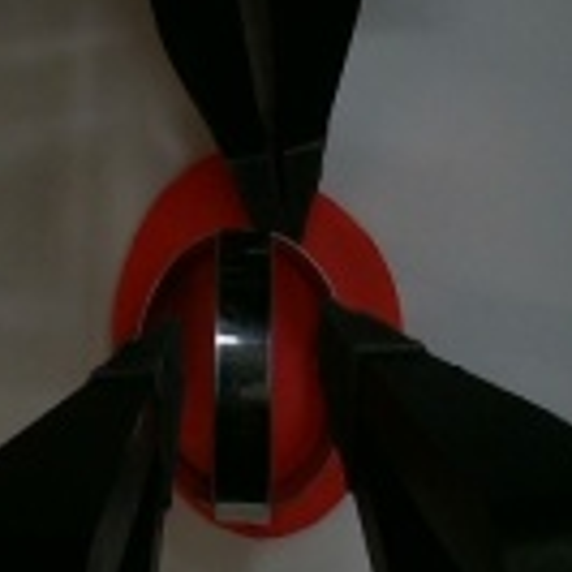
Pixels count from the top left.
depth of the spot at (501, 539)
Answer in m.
The spot at (501, 539) sits about 0.075 m away.
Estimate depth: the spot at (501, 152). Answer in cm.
About 23.3 cm from the camera.
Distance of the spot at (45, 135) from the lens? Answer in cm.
22.5 cm from the camera.
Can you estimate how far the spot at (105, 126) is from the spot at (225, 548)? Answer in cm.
Roughly 11.3 cm in a straight line.
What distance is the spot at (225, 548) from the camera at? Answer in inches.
About 8.5 in from the camera.
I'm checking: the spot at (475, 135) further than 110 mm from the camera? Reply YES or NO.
YES
